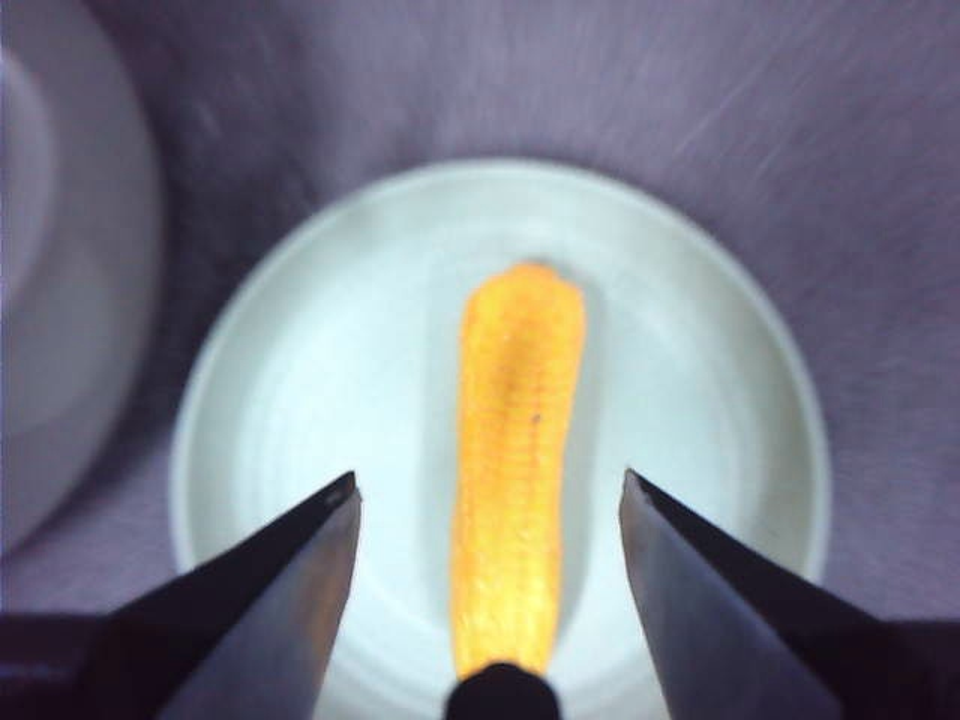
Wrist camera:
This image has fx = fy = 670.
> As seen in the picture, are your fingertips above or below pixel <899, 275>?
In the picture, the fingertips are below pixel <899, 275>.
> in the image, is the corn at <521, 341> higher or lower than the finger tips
In the image, the corn at <521, 341> appears higher than the finger tips.
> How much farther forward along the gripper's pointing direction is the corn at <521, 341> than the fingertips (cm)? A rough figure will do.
Around 7 cm to go.
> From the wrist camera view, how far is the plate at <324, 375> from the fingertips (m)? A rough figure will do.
Something like 0.12 m.
